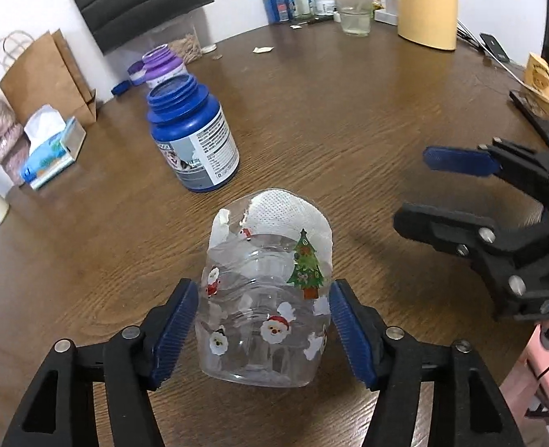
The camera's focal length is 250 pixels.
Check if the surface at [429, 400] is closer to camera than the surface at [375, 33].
yes

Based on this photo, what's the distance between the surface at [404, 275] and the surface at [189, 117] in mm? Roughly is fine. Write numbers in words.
one hundred ninety-four millimetres

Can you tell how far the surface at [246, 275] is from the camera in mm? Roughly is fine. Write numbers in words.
one hundred eight millimetres

